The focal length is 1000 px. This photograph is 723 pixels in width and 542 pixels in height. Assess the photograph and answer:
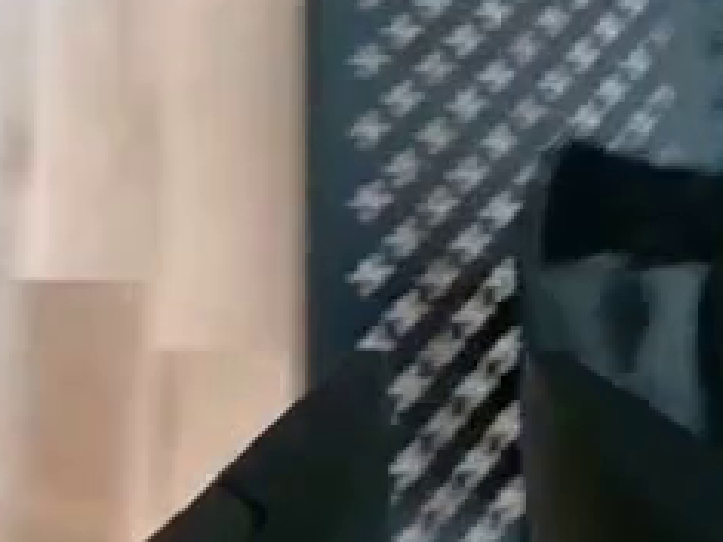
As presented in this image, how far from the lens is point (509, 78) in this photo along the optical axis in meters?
0.230

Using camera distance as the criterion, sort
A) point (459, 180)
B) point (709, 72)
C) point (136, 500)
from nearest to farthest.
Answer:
point (459, 180) < point (709, 72) < point (136, 500)

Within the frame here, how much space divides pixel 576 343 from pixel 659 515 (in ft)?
0.466

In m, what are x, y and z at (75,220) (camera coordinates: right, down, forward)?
(-0.094, -0.017, 0.329)

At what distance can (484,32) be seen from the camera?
0.230 meters

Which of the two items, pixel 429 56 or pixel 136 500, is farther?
pixel 136 500

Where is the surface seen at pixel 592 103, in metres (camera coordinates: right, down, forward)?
(0.055, -0.040, 0.236)

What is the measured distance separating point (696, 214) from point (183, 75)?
7.71 inches

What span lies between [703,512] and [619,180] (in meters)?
0.163

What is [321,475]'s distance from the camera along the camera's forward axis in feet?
0.247

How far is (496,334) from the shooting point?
220 millimetres

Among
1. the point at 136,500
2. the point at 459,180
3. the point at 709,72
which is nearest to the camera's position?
the point at 459,180

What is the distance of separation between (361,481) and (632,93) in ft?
0.604

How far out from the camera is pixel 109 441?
12.72 inches

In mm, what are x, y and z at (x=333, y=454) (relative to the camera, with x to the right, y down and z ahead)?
(-2, 14, 79)

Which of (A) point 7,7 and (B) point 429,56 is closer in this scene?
(B) point 429,56

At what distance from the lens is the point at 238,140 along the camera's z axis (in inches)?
13.85

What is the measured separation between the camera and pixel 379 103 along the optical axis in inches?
8.63

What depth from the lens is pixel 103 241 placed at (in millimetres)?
331

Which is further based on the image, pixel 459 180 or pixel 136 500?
pixel 136 500

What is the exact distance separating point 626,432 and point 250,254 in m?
0.272

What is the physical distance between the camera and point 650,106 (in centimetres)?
24.1

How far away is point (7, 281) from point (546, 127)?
0.600 feet
